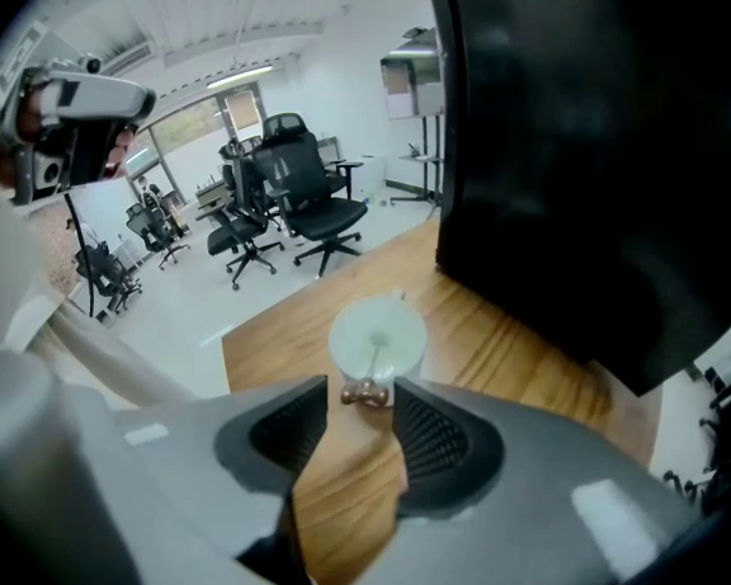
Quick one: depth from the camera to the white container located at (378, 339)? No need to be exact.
15 centimeters
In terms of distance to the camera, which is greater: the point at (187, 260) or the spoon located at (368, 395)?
the point at (187, 260)
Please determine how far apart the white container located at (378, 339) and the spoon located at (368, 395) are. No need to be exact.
4 centimeters
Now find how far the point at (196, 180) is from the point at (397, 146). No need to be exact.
425 centimeters
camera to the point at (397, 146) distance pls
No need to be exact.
213 centimeters
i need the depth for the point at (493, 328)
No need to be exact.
23 centimeters
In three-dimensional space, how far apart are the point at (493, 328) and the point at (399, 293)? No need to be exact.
15 centimeters
